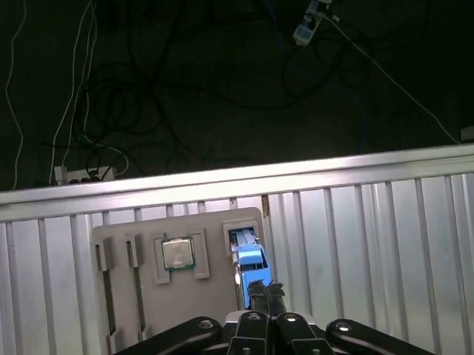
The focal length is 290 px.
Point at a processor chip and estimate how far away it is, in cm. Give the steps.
Location: (178, 254)
Edges: (176, 238), (180, 269)
Span in pixels = sqrt((180 - 176)^2 + (269 - 238)^2) = 31 px
Physical span ≈ 3.7 cm
Distance = focal length * physical span / span in pixels = 290 * 3.7 / 31 = 34.6 cm
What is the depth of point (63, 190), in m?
0.36
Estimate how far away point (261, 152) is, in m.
1.21
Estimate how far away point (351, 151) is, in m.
1.23
